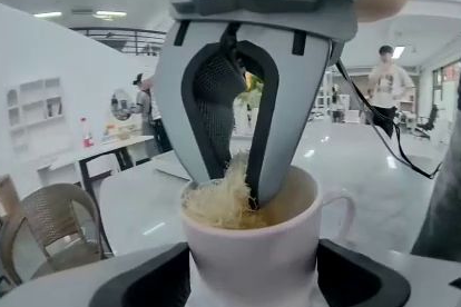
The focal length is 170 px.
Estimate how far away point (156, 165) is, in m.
0.402
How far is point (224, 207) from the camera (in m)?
0.078
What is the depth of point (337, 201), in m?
0.223
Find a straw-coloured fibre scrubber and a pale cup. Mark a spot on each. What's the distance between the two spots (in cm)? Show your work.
Straw-coloured fibre scrubber: at (219, 202), depth ≈ 7.9 cm
Pale cup: at (255, 271), depth ≈ 6.5 cm
Gap across the image ≈ 3.3 cm
Depth gap = 7.9 - 6.5 = 1.4 cm
Straight-line distance = sqrt(gap across the image^2 + depth gap^2) = sqrt(3.3^2 + 1.4^2) = 3.6 cm
